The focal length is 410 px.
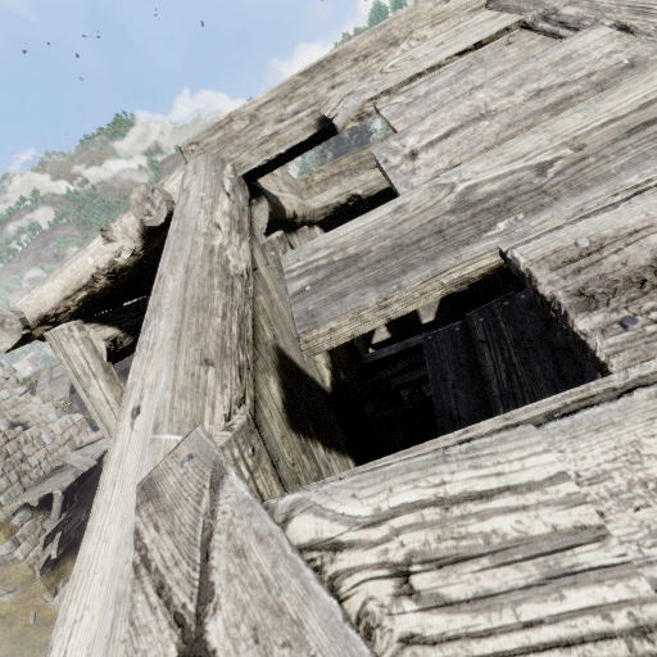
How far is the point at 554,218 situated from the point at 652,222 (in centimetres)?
26

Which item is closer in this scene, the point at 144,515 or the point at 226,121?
the point at 144,515

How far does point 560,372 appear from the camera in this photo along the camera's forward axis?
224cm

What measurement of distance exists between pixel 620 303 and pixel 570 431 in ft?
1.37

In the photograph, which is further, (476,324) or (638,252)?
(476,324)

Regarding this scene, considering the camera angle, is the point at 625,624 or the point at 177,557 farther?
the point at 177,557

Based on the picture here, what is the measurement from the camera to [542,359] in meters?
2.36

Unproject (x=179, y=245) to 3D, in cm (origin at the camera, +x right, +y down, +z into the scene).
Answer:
(-80, -44, 227)

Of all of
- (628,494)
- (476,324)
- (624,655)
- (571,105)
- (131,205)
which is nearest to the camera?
(624,655)

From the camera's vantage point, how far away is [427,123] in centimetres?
214

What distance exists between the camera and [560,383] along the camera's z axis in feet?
7.23

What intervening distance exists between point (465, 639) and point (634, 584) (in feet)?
0.99

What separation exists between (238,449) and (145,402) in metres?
0.37

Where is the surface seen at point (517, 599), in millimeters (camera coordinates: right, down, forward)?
(339, 487, 691)

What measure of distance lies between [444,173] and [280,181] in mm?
4030

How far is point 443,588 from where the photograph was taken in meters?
0.75

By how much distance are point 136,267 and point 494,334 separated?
10.5 ft

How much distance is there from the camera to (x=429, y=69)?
2627 mm

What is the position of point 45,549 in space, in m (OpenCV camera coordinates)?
(-9.48, 7.45, 13.47)

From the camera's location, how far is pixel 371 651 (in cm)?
62

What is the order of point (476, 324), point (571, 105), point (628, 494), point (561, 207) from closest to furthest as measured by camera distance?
point (628, 494) → point (561, 207) → point (571, 105) → point (476, 324)

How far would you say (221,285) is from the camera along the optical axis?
2.04 meters

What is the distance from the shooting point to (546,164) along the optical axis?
1.53 metres
